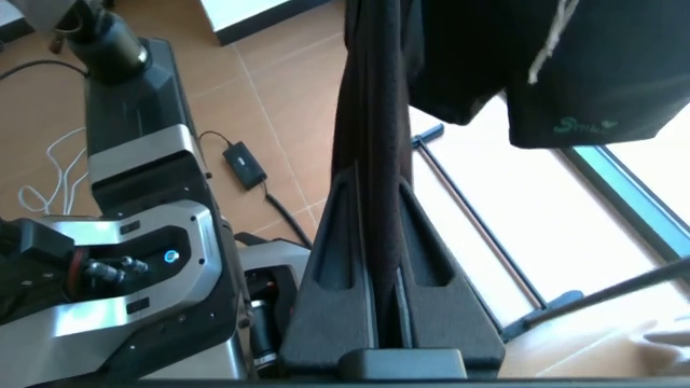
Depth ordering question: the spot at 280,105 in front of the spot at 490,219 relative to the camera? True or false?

False

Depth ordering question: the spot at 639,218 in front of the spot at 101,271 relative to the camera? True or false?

False

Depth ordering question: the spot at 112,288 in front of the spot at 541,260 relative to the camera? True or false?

True

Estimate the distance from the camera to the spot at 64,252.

About 0.339 meters.

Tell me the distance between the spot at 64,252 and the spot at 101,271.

Around 0.062 meters.

